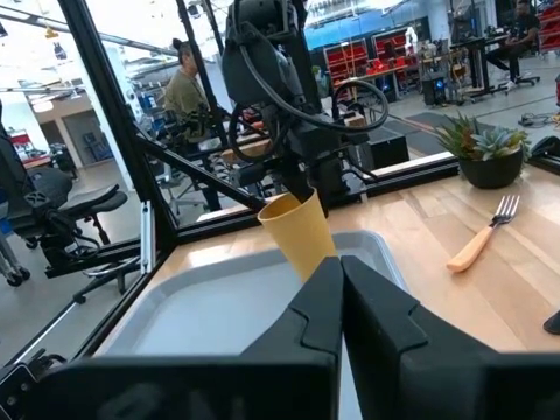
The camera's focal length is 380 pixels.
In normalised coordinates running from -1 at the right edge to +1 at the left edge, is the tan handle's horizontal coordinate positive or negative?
negative

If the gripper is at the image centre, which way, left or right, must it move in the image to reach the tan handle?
right

